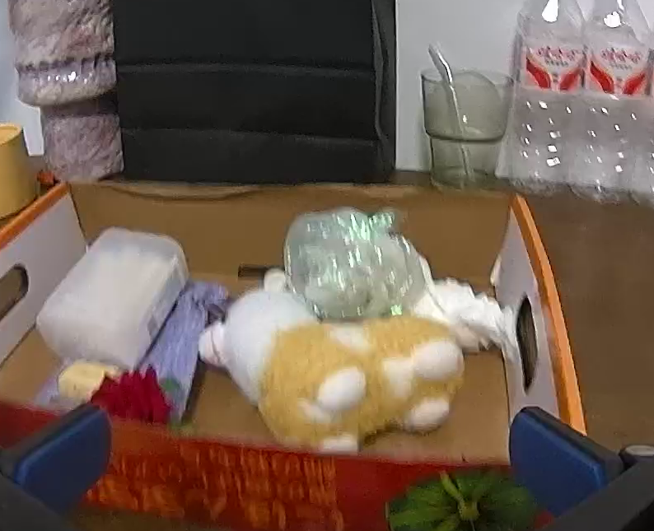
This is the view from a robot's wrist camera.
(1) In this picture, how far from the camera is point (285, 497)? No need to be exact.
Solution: 9 inches
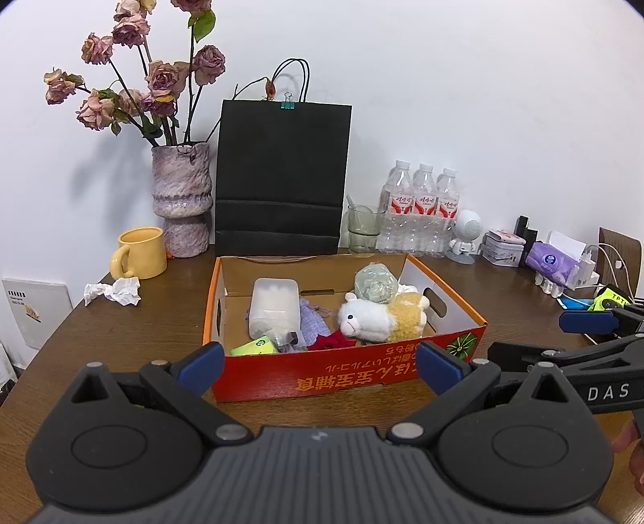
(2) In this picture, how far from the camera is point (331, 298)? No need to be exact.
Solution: 20 inches
